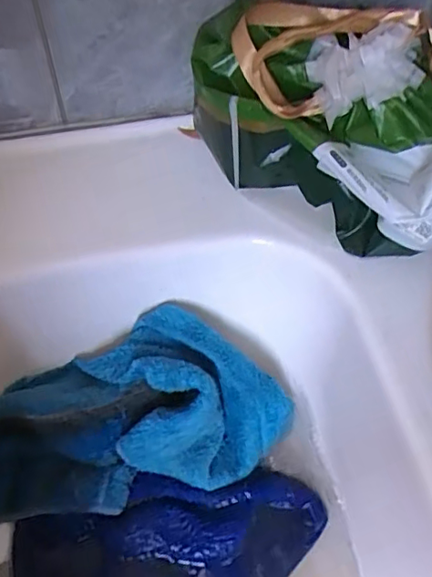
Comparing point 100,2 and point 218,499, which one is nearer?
point 100,2

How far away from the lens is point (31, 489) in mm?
377

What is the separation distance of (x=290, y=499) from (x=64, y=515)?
15.0cm

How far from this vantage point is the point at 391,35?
309mm

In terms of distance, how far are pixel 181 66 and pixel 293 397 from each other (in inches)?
9.96

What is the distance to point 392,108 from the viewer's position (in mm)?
303

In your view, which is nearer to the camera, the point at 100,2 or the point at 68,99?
the point at 100,2

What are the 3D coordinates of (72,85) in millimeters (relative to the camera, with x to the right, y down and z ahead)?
(-101, -144, 388)

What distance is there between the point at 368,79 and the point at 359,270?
0.119m

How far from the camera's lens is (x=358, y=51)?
1.020ft

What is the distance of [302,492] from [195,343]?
125mm

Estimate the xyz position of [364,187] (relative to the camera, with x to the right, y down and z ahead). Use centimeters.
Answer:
(8.1, -5.6, 30.6)

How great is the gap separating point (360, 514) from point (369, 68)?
0.922 feet

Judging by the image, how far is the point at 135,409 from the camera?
381 mm

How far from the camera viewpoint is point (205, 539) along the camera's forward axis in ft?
1.236

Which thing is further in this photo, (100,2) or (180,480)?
(180,480)

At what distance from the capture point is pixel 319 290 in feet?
1.218

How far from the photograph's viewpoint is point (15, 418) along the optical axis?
368 millimetres

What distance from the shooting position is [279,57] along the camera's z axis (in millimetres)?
309

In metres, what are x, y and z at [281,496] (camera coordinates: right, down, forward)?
(0.044, 0.139, 0.391)
